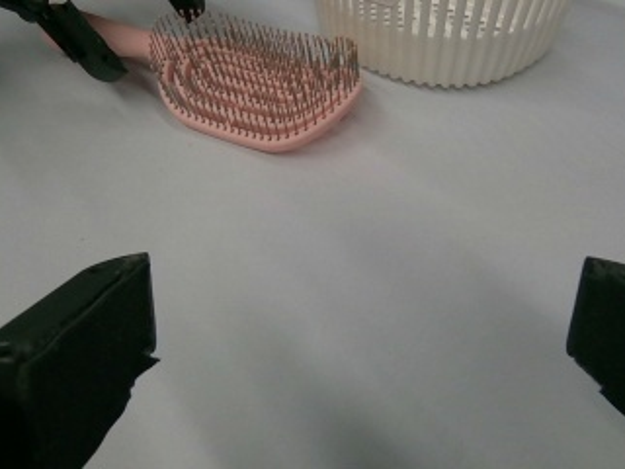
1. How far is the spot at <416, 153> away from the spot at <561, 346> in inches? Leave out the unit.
4.1
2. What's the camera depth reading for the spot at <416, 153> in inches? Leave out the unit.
8.0
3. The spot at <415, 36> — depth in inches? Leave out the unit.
8.3
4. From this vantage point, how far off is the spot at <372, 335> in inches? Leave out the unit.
6.0
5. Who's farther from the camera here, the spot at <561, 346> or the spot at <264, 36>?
spot at <264, 36>
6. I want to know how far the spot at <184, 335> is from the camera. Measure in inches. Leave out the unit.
6.4
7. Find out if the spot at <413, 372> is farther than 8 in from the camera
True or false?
false
